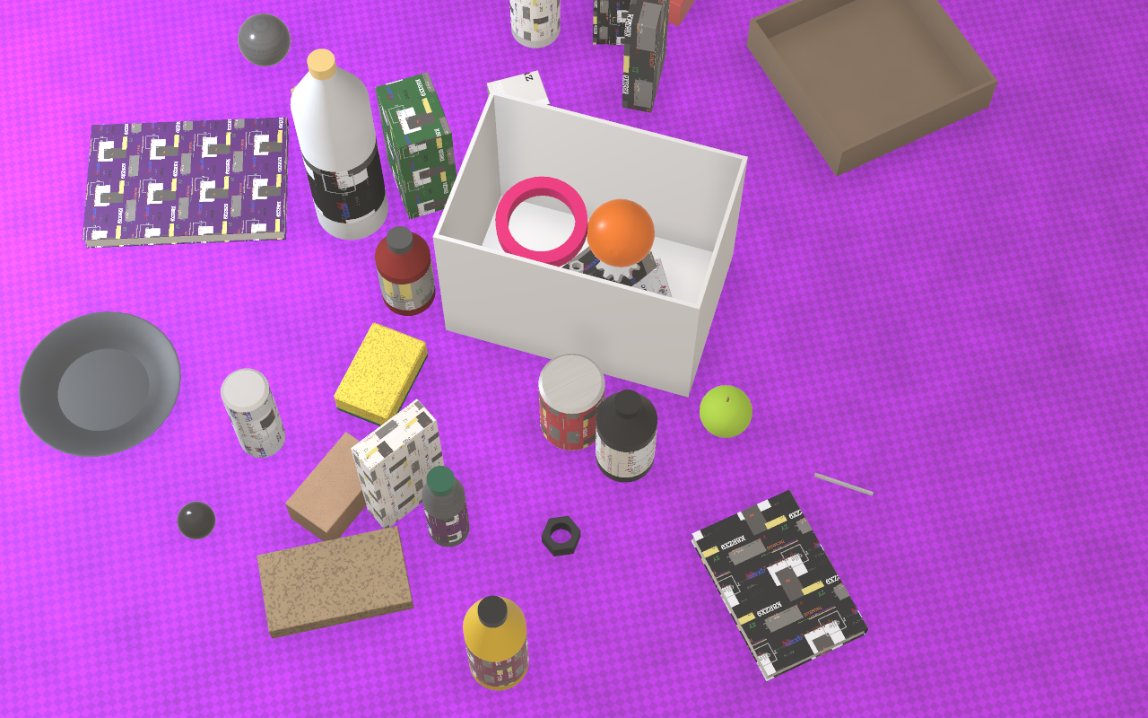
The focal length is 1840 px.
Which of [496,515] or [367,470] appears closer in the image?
[367,470]

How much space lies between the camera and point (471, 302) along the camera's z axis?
2105 millimetres

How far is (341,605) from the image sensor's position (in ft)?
6.60

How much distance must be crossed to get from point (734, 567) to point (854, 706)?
0.20 meters

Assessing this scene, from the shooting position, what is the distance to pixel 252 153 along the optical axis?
2277 mm

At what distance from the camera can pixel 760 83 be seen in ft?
7.70

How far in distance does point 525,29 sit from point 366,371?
0.51m

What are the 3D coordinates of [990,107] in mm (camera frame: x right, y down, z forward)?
(528, -319, 2329)

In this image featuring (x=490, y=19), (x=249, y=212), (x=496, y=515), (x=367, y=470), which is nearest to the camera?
(x=367, y=470)

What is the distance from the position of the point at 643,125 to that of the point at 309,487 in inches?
25.22

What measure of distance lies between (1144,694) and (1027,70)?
0.82m

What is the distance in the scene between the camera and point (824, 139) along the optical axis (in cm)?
226.7

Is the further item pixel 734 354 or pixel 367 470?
pixel 734 354

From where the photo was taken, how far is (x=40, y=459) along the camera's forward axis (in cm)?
211.6

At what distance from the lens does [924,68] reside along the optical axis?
7.715 feet

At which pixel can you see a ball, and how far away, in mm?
[264, 39], 2304 mm

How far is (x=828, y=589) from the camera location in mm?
2021

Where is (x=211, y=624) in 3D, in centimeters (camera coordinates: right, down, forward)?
(-40.0, 29.3, 202.8)
